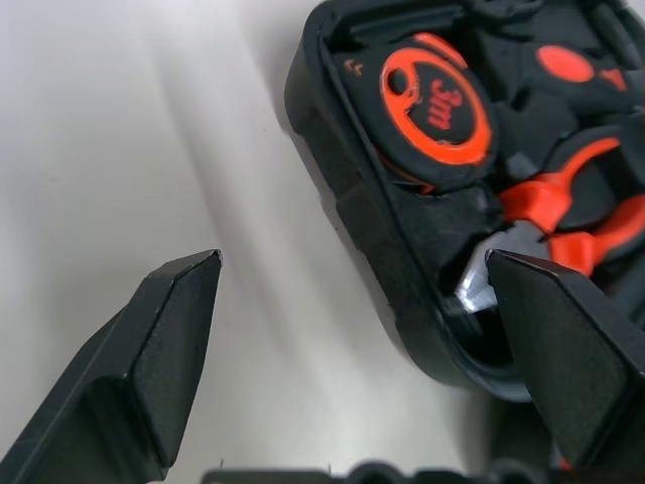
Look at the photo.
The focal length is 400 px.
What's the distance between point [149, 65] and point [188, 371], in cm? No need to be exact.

10 cm

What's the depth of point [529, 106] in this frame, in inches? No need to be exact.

6 in

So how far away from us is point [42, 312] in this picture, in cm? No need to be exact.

10 cm

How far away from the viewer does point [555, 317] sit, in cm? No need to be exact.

7 cm

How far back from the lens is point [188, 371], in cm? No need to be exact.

8 cm

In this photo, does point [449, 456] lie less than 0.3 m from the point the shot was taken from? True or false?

true

